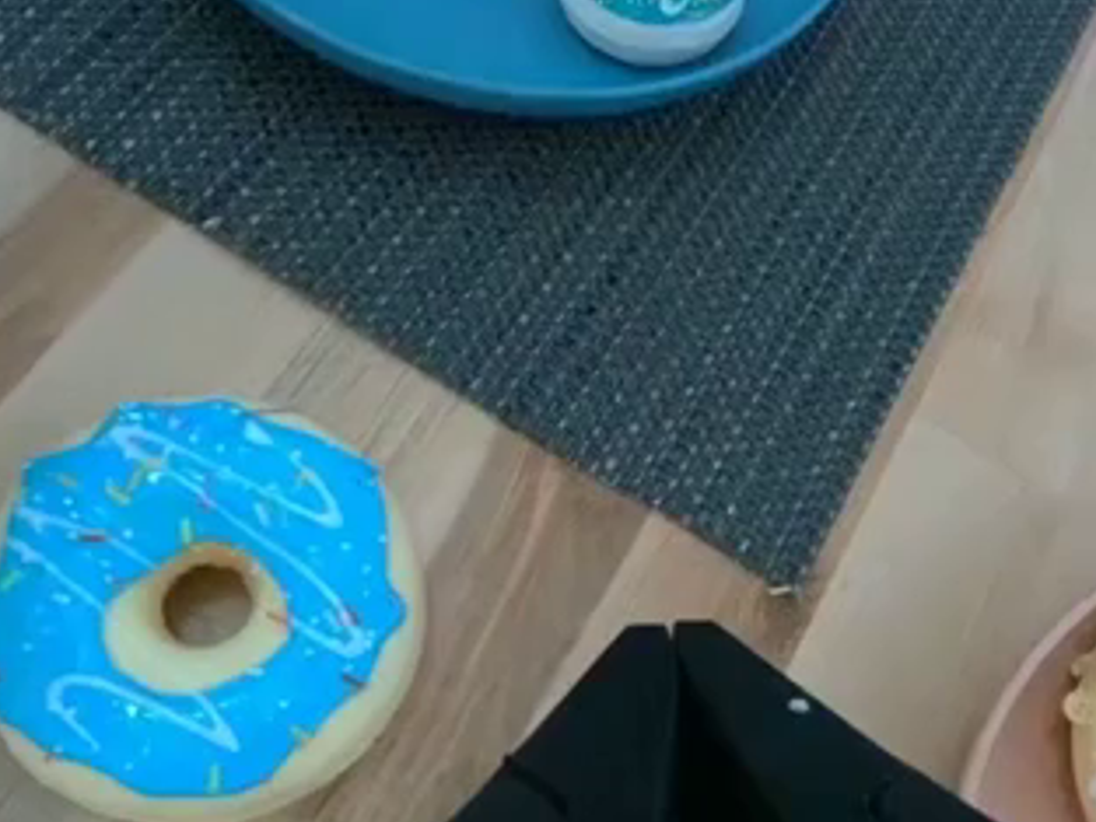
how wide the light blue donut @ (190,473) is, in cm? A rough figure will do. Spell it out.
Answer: seven centimetres
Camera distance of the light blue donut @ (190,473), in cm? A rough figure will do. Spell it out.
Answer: twenty-two centimetres
